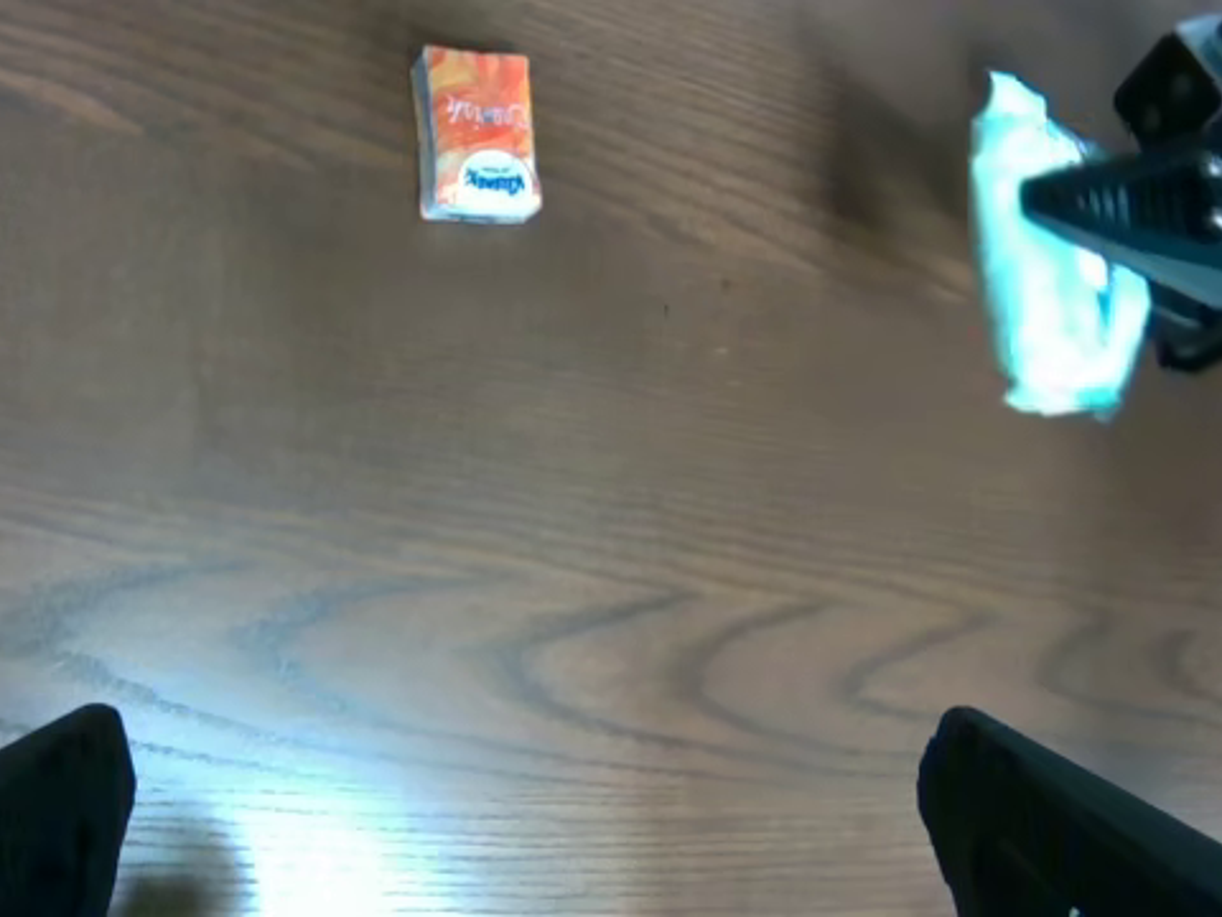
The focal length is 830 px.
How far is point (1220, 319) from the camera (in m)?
0.303
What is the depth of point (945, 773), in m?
0.091
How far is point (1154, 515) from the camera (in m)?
0.526
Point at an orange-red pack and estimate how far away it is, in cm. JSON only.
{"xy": [472, 87], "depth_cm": 37.4}
